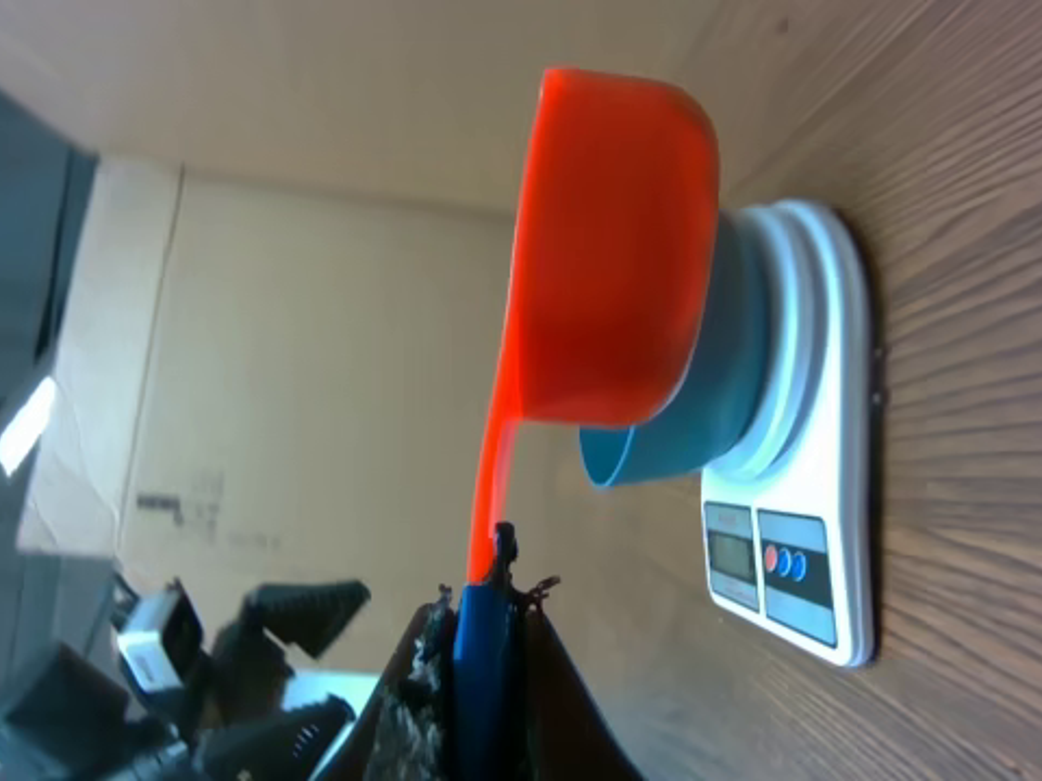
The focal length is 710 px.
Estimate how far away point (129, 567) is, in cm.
112.2
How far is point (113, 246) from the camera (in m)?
1.088
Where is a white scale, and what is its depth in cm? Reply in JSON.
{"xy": [786, 489], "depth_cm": 33.4}
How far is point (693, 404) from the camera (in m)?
0.316
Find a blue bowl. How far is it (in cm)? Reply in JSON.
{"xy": [663, 447], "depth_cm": 32.7}
